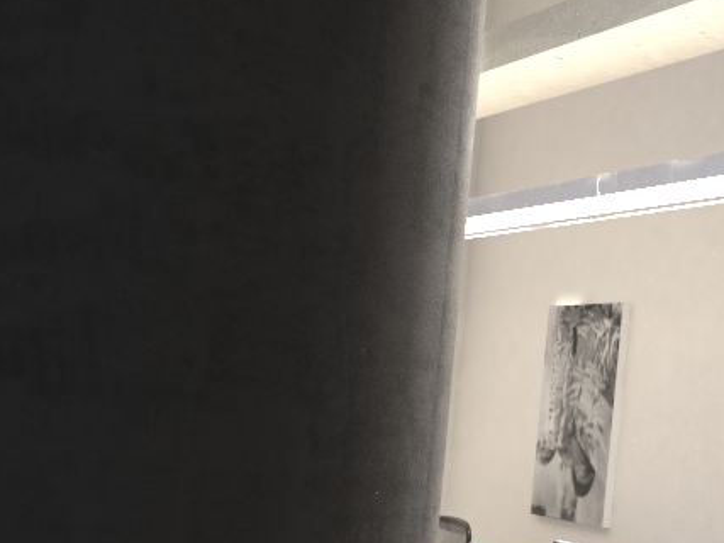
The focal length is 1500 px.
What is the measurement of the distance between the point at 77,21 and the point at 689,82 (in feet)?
23.5

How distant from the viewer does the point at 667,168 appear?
16.1ft

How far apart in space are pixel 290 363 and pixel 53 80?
0.64 feet

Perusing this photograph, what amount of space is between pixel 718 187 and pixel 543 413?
383 centimetres

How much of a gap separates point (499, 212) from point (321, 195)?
5.18m

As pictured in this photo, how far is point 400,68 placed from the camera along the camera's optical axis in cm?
91

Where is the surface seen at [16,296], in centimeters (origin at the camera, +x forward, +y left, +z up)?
(79, 18, -1)

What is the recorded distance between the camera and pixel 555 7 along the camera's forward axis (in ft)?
19.6

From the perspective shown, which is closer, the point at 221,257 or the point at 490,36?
the point at 221,257

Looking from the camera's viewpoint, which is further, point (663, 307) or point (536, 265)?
point (536, 265)

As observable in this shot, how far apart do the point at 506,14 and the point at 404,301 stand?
28.9 ft

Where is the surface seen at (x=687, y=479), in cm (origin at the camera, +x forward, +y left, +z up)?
(724, -159, -101)

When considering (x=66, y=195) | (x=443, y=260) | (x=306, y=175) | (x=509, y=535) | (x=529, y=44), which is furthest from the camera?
(x=509, y=535)

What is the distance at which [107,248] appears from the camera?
801 millimetres

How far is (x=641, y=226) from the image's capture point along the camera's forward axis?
25.9 feet

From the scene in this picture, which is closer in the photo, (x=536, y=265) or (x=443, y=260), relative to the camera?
(x=443, y=260)

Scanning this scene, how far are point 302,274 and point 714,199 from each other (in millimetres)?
4097

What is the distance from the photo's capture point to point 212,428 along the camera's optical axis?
82 cm

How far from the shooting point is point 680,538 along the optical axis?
722 cm

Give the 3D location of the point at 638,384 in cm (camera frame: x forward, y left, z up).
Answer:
(772, -143, -58)

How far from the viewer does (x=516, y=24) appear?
6.24 m

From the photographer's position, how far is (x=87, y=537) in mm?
787

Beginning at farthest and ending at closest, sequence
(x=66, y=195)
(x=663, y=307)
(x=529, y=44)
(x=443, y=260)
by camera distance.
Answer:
(x=663, y=307) > (x=529, y=44) > (x=443, y=260) > (x=66, y=195)
